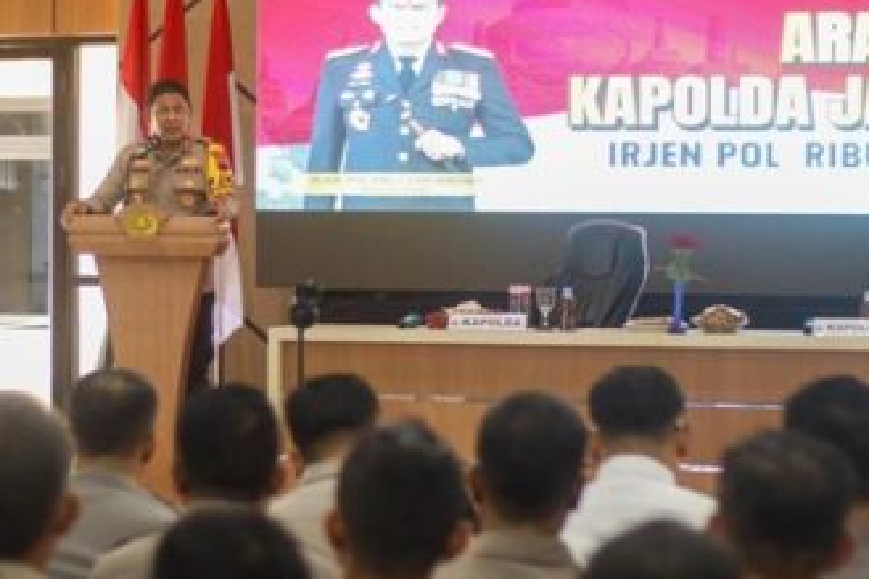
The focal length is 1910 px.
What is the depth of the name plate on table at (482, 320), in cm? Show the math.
Edge pixels: (447, 320), (528, 321)
True span ≈ 30.1 cm
Span in pixels = √((528 - 447)² + (321 - 320)²) = 81 px
Depth = focal length · true span / span in pixels = 1910 · 30.1 / 81 = 709.8 cm
